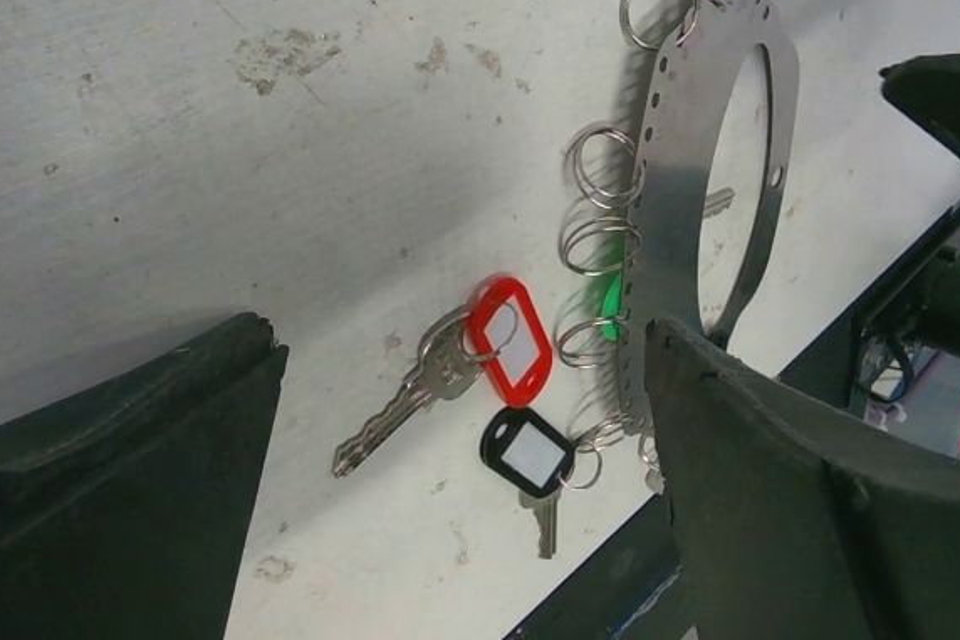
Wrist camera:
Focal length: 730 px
Operator: Which is closer, the red tag at 522,361 or the black tag at 527,451, to the gripper fingertips? Answer in a sentence.
Robot: Looking at the red tag at 522,361 and the black tag at 527,451, the one closer to the robot's fingers is the red tag.
Operator: How close are the fingertips to the silver key at 442,372, distance-wise? In cm, please. Answer in a sentence.
Robot: Right now, the silver key at 442,372 is 4.8 cm from the gripper tips.
